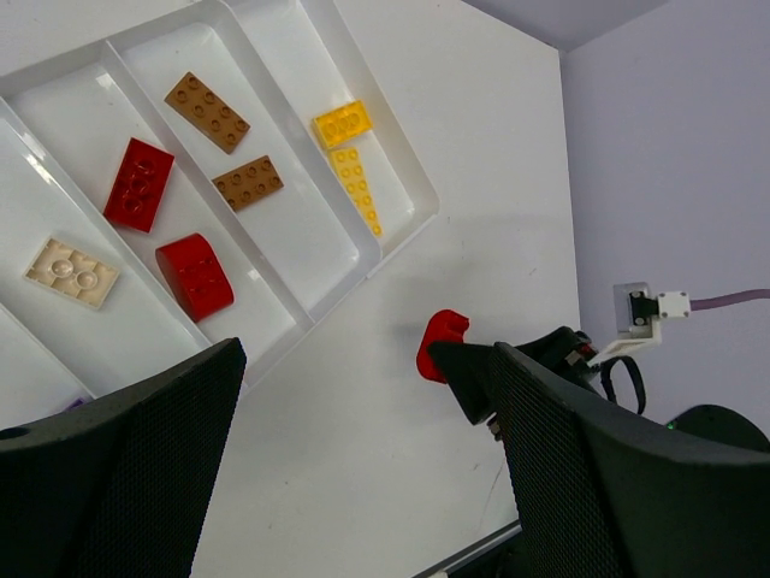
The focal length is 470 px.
Operator: Sideways, where's the red lego at (425, 359) compared to the fingertips? Measure in inches.
Robot: Right: 1.5 in
Operator: How far past the fingertips, in the pointing direction, is the red lego at (425, 359)? Measure in inches.
Robot: About 5.0 in
